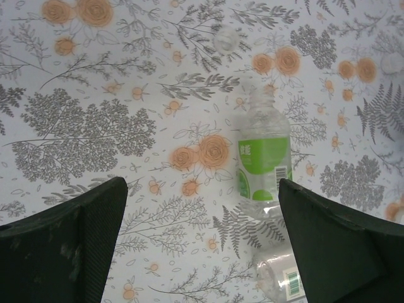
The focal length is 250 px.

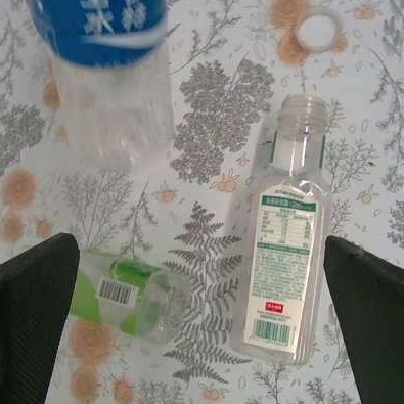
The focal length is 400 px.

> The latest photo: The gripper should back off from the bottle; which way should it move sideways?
Left.
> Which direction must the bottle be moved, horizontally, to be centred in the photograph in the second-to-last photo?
Left.
